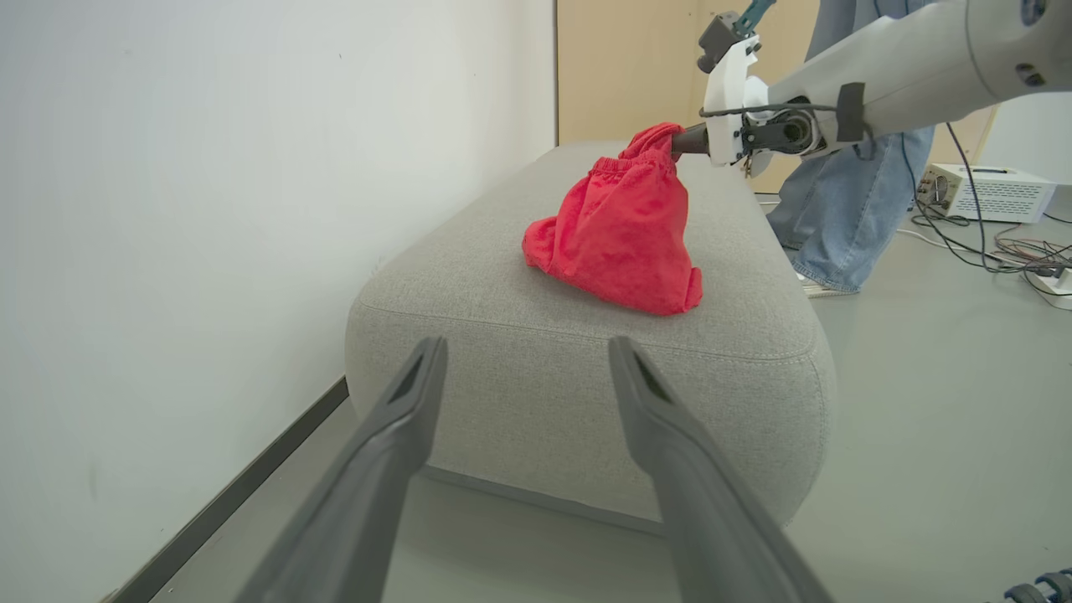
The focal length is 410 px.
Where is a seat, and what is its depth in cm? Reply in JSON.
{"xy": [587, 359], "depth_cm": 41.4}
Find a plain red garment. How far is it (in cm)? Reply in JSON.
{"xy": [624, 234], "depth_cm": 39.1}
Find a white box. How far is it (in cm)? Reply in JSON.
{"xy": [984, 191], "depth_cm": 152.1}
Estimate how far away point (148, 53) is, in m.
0.461
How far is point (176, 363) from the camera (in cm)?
54.6
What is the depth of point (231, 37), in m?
0.545
